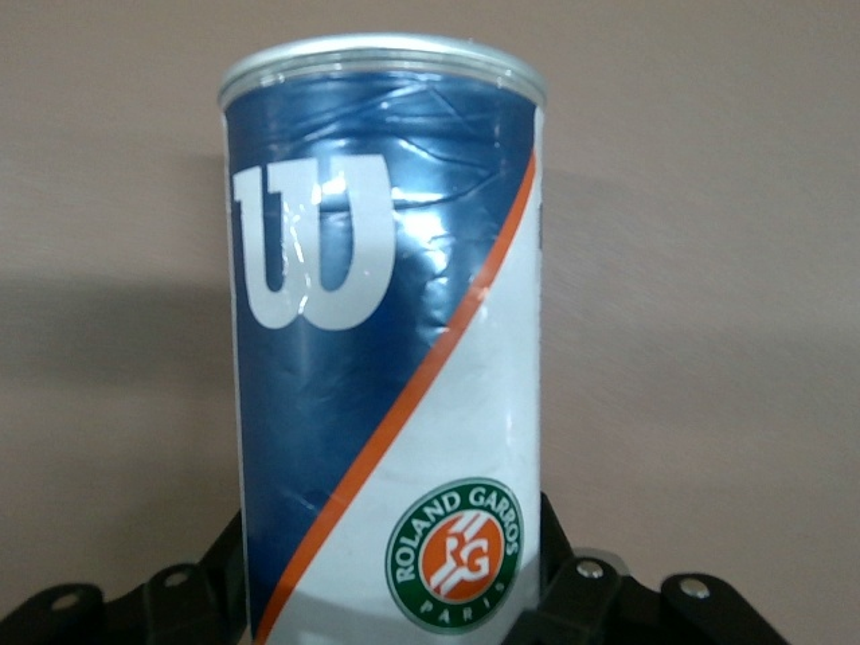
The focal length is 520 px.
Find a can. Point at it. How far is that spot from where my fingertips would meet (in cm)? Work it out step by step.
Where the fingertips would meet: at (398, 514), depth ≈ 16.4 cm
Can: at (383, 337), depth ≈ 8.9 cm
Forward = object depth − fingertip depth = 8.9 − 16.4 = -7.5 cm
Right of the fingertips ≈ 0.2 cm
Down from the fingertips ≈ -5.7 cm
Straight-line distance = √(forward² + right² + down²) = √((-7.5)² + 0.2² + (-5.7)²) = 9.4 cm
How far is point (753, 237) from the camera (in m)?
0.178
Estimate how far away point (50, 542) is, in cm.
15.6
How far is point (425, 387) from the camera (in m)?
0.091
